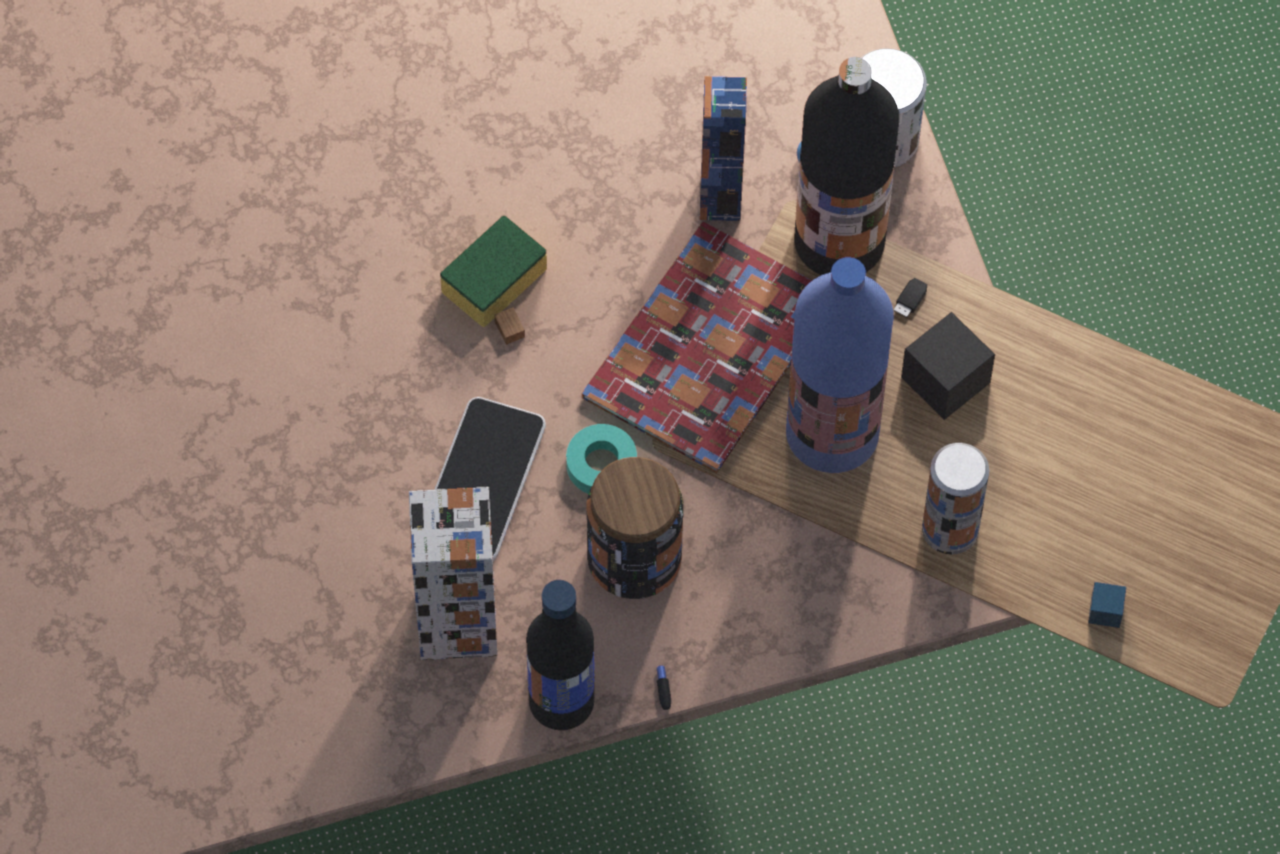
The jar at (634, 528) appears at a camera distance of 3.99 m.
In this image, the depth of the sponge at (493, 270) is roughly 4.22 m.
Measured from the camera, the plug at (663, 688) is 4.05 m away.
Measured from the camera, the point at (989, 465) is 4.17 m away.
The Euclidean distance from the jar at (634, 528) to the sponge at (493, 270) measures 0.35 m.
distance from the plug at (663, 688) to the bottle at (846, 169) is roughly 0.50 m
